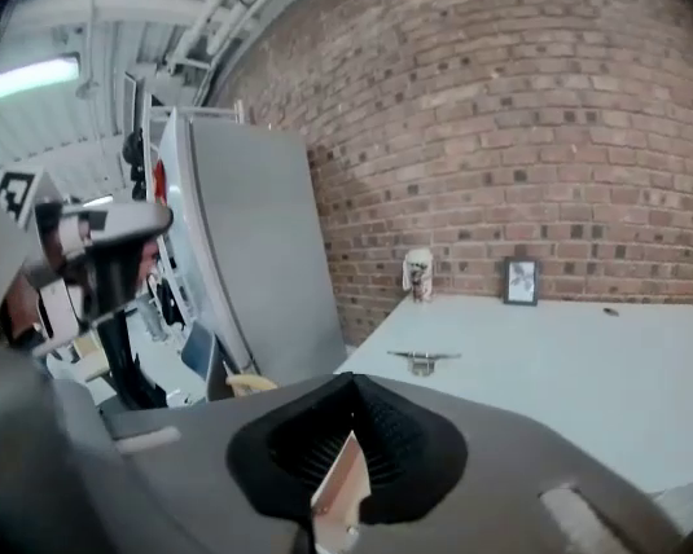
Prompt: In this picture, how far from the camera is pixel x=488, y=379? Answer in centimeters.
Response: around 29.7 cm

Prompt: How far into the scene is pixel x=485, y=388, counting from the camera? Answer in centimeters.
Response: around 28.3 cm

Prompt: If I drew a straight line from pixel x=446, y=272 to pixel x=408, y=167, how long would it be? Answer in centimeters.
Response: around 39.7 cm

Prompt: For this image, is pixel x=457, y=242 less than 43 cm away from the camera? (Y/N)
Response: N

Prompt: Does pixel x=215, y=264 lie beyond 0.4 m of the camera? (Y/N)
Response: Y

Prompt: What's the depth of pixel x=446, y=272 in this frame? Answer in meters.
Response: around 0.663 m

